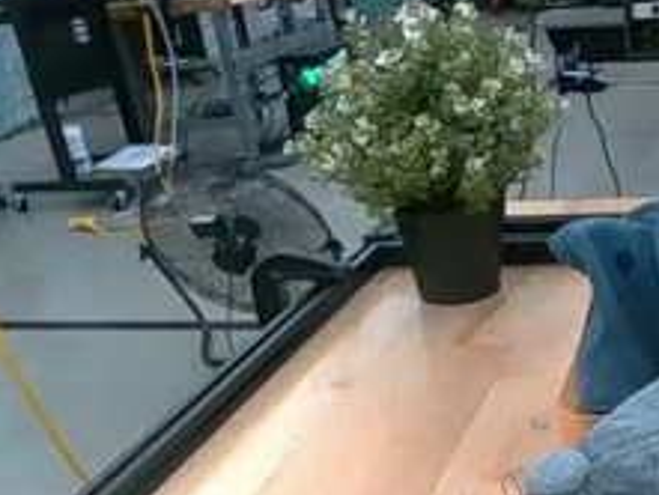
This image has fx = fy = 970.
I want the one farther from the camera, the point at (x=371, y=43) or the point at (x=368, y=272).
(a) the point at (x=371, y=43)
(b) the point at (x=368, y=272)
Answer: (b)
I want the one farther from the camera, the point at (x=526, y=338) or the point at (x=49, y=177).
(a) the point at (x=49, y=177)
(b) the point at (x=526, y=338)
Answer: (a)
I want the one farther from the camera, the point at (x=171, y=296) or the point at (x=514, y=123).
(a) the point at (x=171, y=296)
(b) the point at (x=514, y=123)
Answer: (a)
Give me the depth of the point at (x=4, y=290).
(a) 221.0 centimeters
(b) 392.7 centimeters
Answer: (b)
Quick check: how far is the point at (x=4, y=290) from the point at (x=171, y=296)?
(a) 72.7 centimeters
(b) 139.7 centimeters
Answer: (a)
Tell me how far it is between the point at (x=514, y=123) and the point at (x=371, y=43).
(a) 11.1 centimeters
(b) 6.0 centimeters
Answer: (a)
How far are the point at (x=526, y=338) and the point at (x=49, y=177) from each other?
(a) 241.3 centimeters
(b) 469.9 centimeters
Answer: (b)
